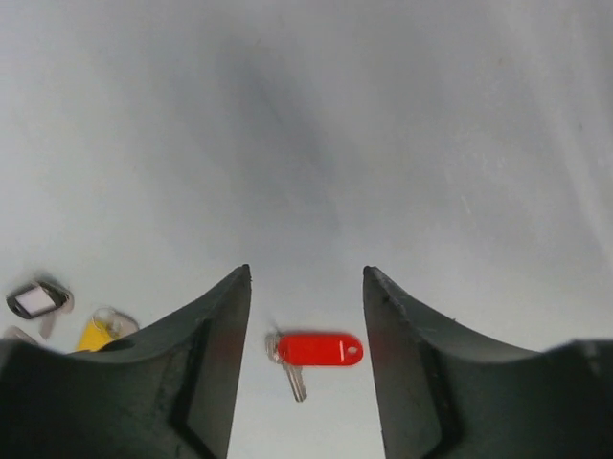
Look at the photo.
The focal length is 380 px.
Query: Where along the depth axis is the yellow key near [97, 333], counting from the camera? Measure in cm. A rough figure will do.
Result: About 24 cm.
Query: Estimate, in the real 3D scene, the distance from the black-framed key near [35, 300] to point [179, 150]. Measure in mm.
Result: The distance is about 147 mm.
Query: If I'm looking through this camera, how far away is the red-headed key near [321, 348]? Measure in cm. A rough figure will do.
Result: Depth: 21 cm.
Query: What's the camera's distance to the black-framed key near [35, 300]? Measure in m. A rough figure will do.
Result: Maybe 0.23 m.
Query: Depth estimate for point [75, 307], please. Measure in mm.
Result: It's roughly 237 mm from the lens.
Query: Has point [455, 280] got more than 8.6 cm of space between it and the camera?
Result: Yes.
